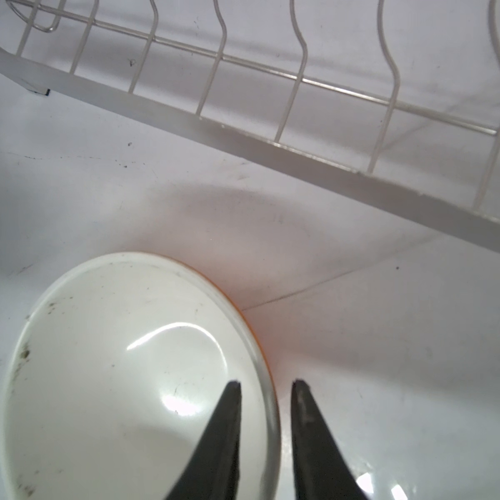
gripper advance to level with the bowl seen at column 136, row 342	4.5 cm
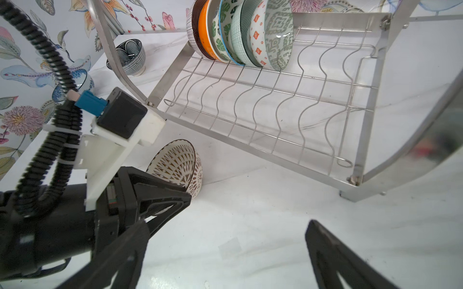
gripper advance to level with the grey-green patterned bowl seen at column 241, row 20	25.1 cm
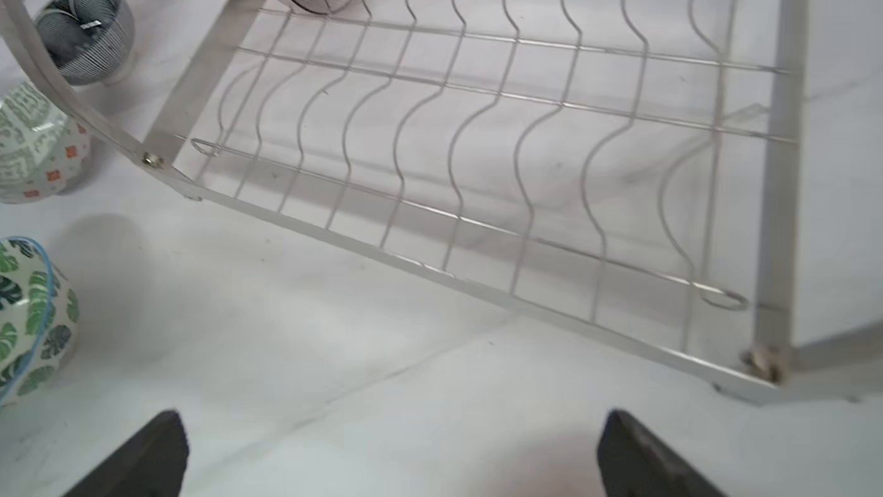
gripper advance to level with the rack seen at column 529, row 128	20.8 cm
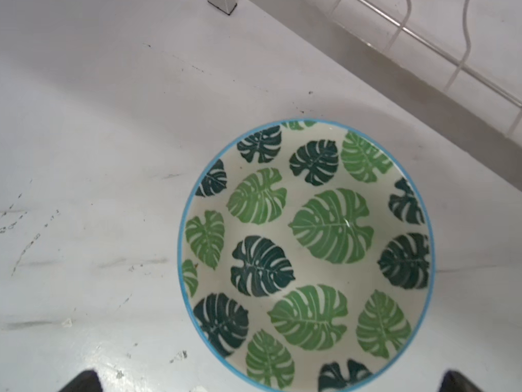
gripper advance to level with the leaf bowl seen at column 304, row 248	11.3 cm
